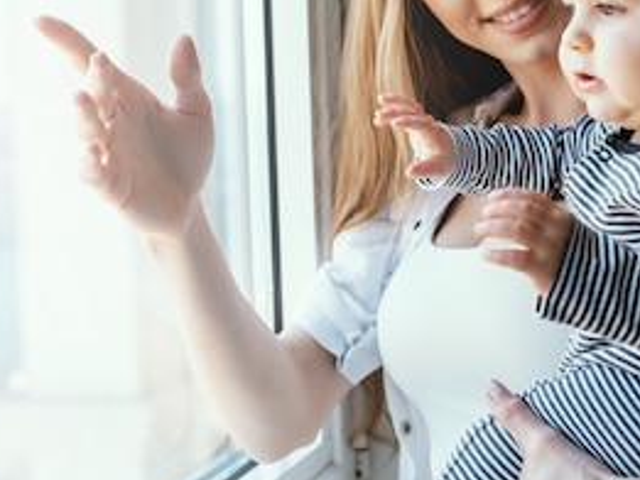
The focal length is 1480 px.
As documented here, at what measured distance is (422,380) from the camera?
142 centimetres

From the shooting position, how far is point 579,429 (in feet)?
3.70

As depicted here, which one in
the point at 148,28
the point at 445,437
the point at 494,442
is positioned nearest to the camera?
the point at 494,442

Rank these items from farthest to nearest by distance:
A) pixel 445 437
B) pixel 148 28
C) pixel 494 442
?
pixel 148 28 → pixel 445 437 → pixel 494 442

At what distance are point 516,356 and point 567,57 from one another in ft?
1.13

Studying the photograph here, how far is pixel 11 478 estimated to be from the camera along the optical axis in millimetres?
1345

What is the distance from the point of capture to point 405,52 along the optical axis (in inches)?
59.3

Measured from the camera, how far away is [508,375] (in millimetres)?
1362

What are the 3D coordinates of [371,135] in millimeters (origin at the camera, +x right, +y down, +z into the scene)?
(54, -109, 1547)

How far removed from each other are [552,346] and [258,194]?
52 cm

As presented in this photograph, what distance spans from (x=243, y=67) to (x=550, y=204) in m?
0.85

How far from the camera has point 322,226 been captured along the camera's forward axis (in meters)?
1.76

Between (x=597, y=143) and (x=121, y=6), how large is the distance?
0.66 m

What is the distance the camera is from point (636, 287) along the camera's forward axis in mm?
933

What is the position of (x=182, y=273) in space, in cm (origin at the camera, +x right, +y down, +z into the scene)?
(-11, 3, 127)

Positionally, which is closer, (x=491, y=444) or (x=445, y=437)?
(x=491, y=444)

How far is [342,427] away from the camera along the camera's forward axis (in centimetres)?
180

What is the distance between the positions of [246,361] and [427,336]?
0.56ft

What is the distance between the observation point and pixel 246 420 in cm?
143

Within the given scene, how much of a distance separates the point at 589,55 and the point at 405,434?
547 millimetres

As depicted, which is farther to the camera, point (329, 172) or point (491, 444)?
point (329, 172)

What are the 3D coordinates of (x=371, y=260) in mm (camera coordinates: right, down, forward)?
(53, 22, 1533)
